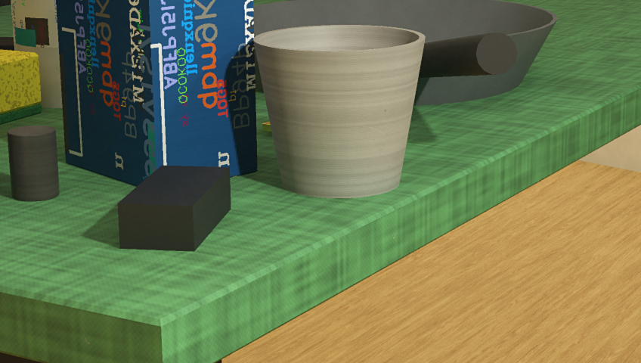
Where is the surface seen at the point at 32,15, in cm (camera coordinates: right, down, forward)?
(-18.7, -10.8, 93.0)

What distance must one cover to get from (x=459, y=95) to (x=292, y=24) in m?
0.206

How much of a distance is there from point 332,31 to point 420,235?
12.2 centimetres

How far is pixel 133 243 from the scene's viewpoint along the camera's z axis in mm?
634

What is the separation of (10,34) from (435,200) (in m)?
0.636

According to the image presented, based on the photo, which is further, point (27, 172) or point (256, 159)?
point (256, 159)

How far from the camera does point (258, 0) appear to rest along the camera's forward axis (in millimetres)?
1460

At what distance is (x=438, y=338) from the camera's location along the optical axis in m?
3.127

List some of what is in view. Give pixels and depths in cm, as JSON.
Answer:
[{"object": "block", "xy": [174, 208], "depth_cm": 62.7}]

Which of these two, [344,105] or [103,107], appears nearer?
[344,105]

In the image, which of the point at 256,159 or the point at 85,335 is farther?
the point at 256,159

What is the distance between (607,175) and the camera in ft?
14.719

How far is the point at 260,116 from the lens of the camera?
0.908 m

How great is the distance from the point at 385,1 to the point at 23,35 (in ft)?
1.020

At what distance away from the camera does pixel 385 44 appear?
0.755m

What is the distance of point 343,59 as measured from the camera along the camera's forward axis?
2.241ft

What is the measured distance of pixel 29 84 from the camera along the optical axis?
911 mm

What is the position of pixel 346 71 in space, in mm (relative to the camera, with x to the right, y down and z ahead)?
(13, -53, 686)
